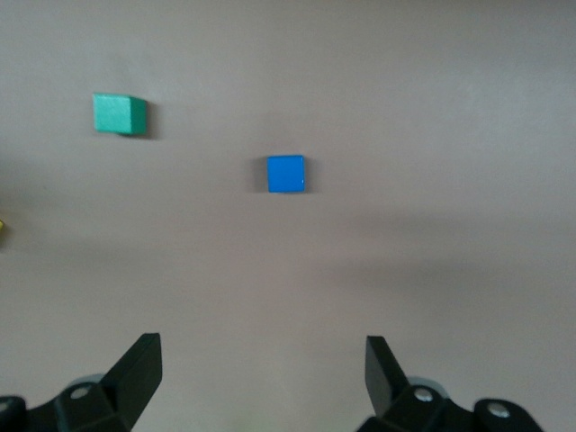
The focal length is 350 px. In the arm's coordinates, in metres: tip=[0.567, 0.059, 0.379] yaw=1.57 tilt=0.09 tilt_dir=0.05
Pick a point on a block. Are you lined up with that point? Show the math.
Block: at (119, 112)
Where the gripper would land: (279, 206)
Offset right in the image ≈ -0.207 m
Offset up in the image ≈ 0.139 m
Image right, in the arm's axes = (cos(yaw), sin(yaw)) = (cos(1.57), sin(1.57)) = (0.001, 1.000)
Image up, in the arm's axes = (-sin(yaw), cos(yaw)) = (-1.000, 0.001)
Move = offset right × image right + offset up × image up = -0.207 × (0.001, 1.000) + 0.139 × (-1.000, 0.001) = (-0.139, -0.207) m
Goal = tip + move = (0.567, 0.059) + (-0.139, -0.207) = (0.428, -0.148) m
Distance to move = √((-0.139)² + (-0.207)²) = 0.249 m
Lined up (within 0.02 m)? 0.249 ≥ 0.02, so no
